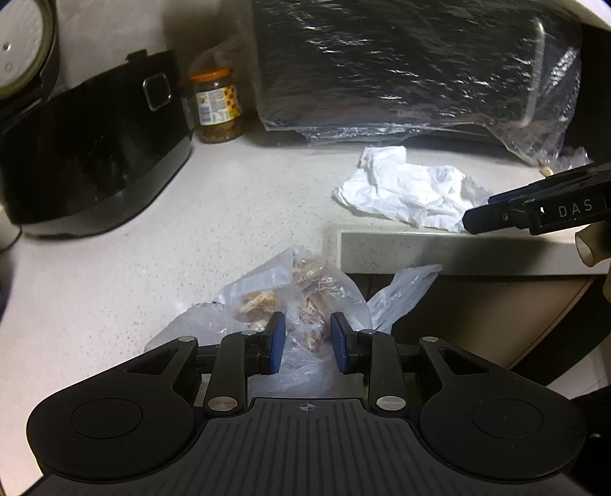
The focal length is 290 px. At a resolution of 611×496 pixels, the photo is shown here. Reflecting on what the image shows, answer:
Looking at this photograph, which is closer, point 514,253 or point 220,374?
point 220,374

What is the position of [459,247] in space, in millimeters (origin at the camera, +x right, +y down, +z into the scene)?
(140, -4, 234)

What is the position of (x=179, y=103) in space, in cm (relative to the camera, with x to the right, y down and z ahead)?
(-16.5, -19.1, 30.6)

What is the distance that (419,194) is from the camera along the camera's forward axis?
27.8 centimetres

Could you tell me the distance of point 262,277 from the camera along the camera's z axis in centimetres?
16.2

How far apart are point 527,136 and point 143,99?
1.575ft

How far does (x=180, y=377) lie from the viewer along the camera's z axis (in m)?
0.069

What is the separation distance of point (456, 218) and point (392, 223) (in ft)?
0.221

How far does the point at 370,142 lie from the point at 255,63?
186mm

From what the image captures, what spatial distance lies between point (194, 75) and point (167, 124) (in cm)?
13.4

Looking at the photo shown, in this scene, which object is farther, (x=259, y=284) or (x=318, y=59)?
(x=318, y=59)

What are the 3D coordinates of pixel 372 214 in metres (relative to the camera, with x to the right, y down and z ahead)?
(0.061, -0.034, 0.257)

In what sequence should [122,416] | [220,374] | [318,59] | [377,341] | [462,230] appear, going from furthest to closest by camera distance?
1. [318,59]
2. [462,230]
3. [377,341]
4. [220,374]
5. [122,416]

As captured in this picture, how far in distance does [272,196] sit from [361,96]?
0.161 metres

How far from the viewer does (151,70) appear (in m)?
0.232

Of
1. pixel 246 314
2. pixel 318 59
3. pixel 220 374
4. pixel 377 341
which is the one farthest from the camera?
pixel 318 59

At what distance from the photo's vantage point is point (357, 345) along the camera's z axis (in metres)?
0.102

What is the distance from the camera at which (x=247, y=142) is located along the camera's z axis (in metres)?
0.399

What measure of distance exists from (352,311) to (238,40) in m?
0.508

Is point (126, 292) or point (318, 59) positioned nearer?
point (126, 292)

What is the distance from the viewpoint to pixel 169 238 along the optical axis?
0.253 m

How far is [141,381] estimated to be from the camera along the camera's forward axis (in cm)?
6.1

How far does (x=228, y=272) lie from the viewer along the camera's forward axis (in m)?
0.216
